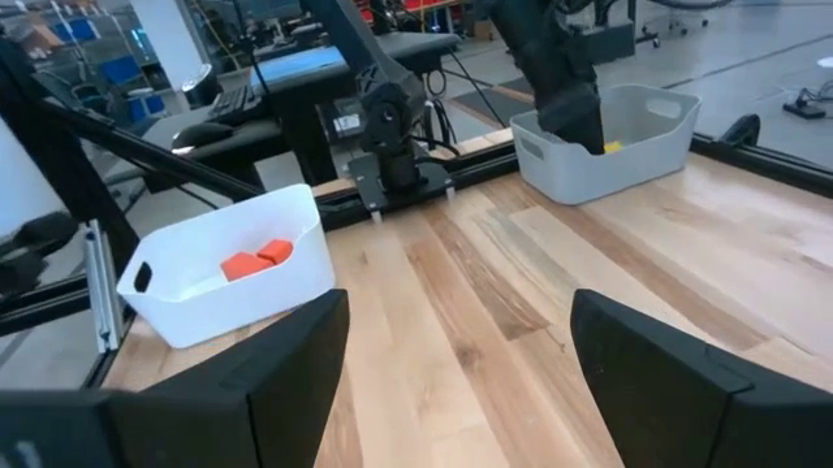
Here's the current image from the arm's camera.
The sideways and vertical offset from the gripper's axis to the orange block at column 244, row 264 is 21.2 cm to the left and 14.1 cm down.
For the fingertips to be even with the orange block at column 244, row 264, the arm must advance 33.7 cm.
